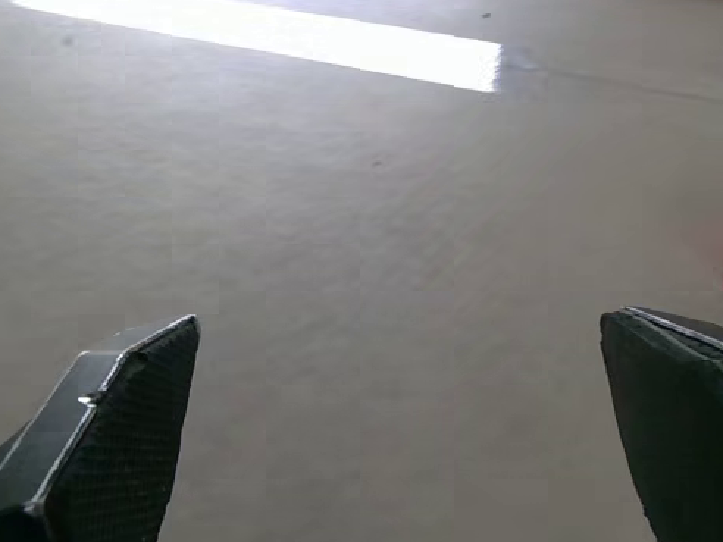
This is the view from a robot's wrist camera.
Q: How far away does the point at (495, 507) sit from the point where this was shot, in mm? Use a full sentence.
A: From the viewpoint of this photo, the point at (495, 507) is 112 mm away.
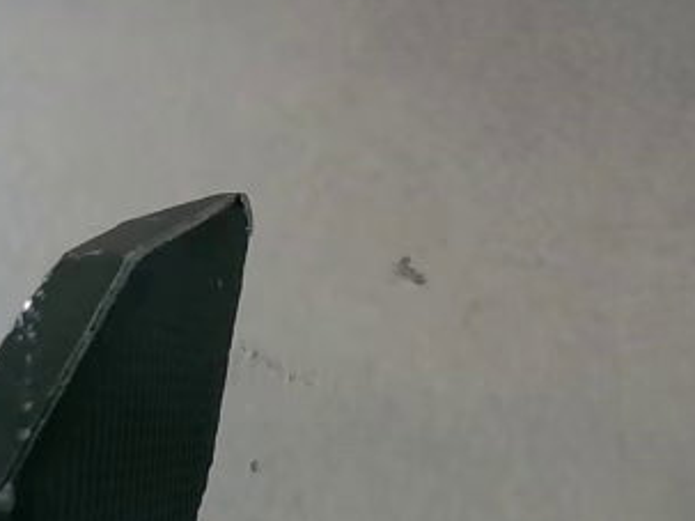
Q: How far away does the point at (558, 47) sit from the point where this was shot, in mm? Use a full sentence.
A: From the viewpoint of this photo, the point at (558, 47) is 237 mm away.
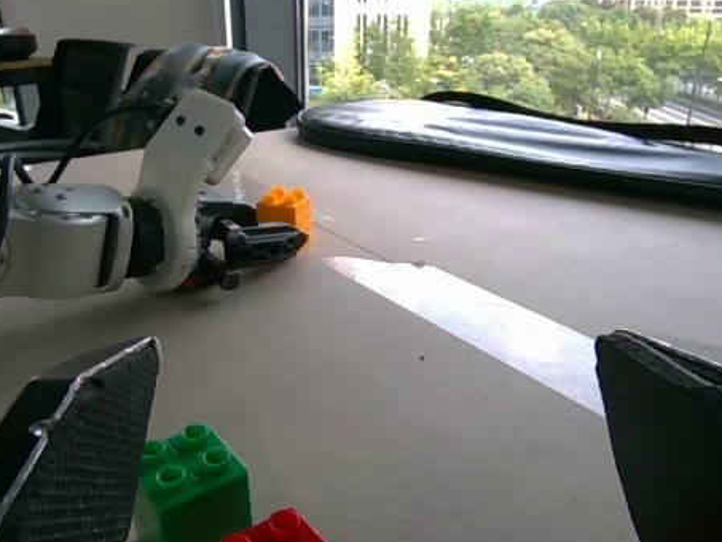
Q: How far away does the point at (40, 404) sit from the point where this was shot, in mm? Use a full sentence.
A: From the viewpoint of this photo, the point at (40, 404) is 70 mm away.
